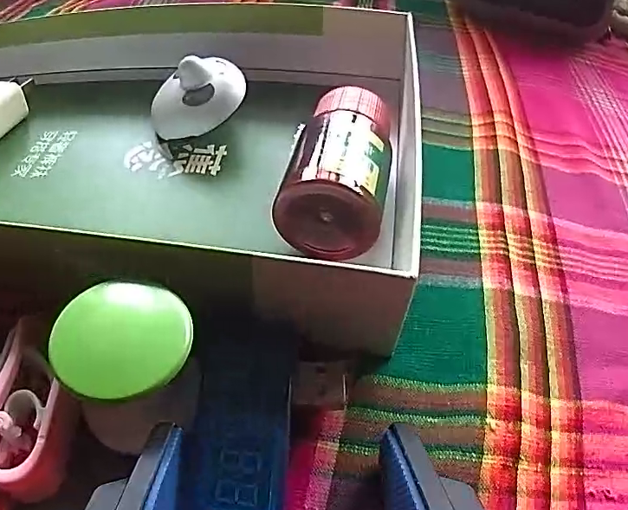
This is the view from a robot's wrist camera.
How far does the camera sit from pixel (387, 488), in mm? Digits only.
110
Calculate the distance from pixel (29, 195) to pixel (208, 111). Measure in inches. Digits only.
3
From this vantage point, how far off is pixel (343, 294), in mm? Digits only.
124
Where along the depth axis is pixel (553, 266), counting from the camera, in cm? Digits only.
17
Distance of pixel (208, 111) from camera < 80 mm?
no
